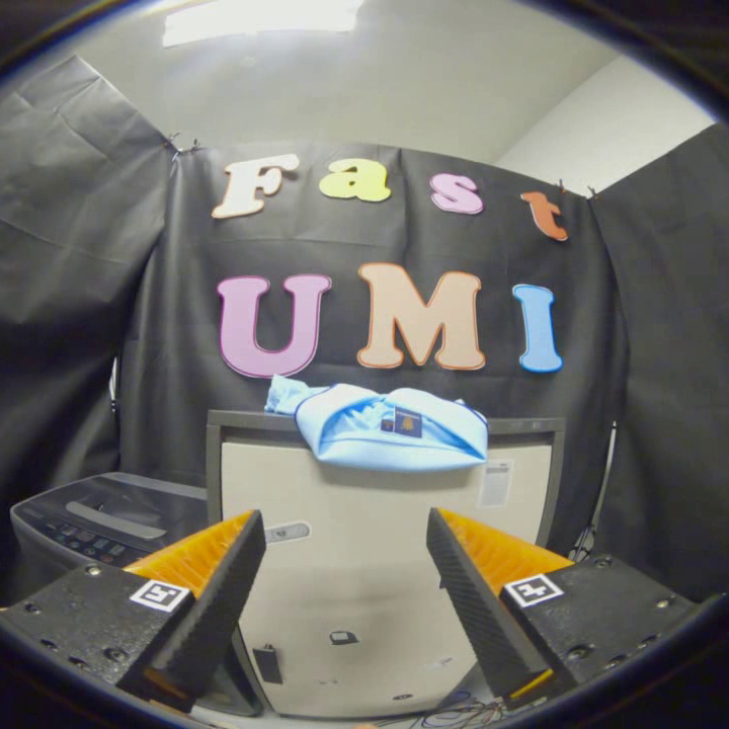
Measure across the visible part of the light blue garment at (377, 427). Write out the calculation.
Real size: about 17.1 cm
Endpoints: (295, 420), (486, 438)
Apparent size = sqrt((486 - 295)^2 + (438 - 420)^2) = 192 px
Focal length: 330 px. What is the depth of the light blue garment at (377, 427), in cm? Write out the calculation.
Distance = focal length * real size / apparent size = 330 * 17.1 / 192 = 29.4 cm
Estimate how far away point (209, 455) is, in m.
0.29
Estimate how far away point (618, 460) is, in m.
0.82
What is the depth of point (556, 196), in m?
0.89
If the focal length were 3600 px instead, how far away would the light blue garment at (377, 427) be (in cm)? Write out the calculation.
Distance = focal length * real size / apparent size = 3600 * 17.1 / 192 = 320.6 cm
